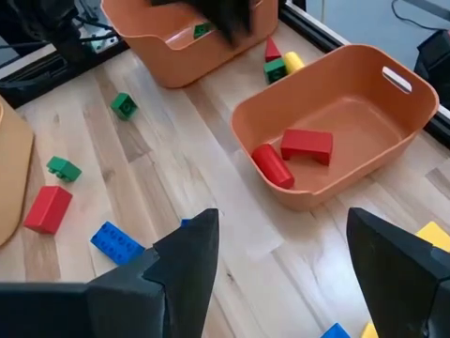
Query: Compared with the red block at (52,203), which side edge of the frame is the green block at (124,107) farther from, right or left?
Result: left
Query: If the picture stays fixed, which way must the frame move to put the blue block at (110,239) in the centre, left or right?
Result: left
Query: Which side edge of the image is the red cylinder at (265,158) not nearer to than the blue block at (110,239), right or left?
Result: left
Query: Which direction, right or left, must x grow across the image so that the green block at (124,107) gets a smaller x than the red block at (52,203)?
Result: left
